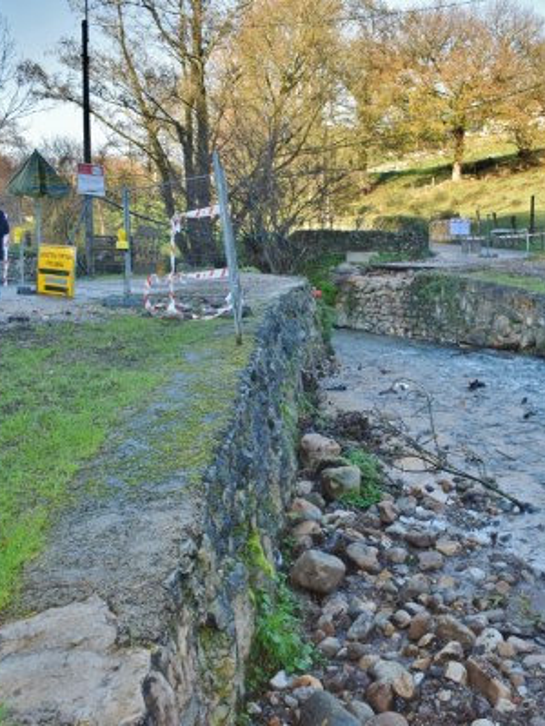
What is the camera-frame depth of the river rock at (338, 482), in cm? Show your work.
Edges: (320, 481), (361, 481)
Real span across the view ≈ 35.5 cm
Span in pixels = 361 - 320 = 41 px
Focal length ≈ 780 px
Depth = focal length * real span / span in pixels = 780 * 35.5 / 41 = 675.4 cm
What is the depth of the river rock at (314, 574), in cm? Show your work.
Edges: (292, 563), (343, 580)
Real span across the view ≈ 33.4 cm
Span in pixels = sqrt((343 - 292)^2 + (580 - 563)^2) = 54 px
Depth = focal length * real span / span in pixels = 780 * 33.4 / 54 = 482.4 cm
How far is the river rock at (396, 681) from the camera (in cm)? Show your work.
Edges: (373, 664), (414, 691)
Real span across the view ≈ 24.2 cm
Span in pixels = sqrt((414 - 373)^2 + (691 - 664)^2) = 49 px
Depth = focal length * real span / span in pixels = 780 * 24.2 / 49 = 385.2 cm
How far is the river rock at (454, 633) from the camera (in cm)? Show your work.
Edges: (434, 624), (475, 638)
Real span across the view ≈ 24.2 cm
Span in pixels = sqrt((475 - 434)^2 + (638 - 624)^2) = 43 px
Depth = focal length * real span / span in pixels = 780 * 24.2 / 43 = 439.0 cm
